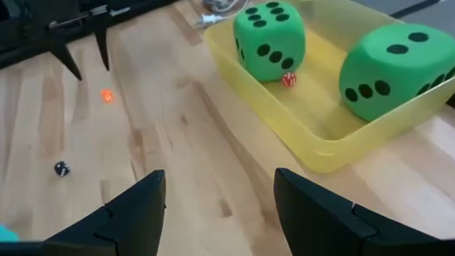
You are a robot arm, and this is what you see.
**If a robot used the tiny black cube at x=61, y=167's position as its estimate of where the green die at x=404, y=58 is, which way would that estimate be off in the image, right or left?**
Left

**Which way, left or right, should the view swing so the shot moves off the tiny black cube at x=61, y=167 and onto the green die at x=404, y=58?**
Right

